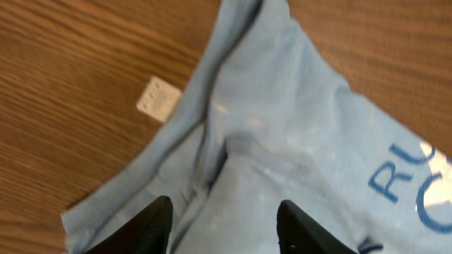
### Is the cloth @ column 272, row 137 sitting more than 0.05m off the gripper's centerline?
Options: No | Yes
No

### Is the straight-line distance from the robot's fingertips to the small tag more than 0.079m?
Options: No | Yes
Yes

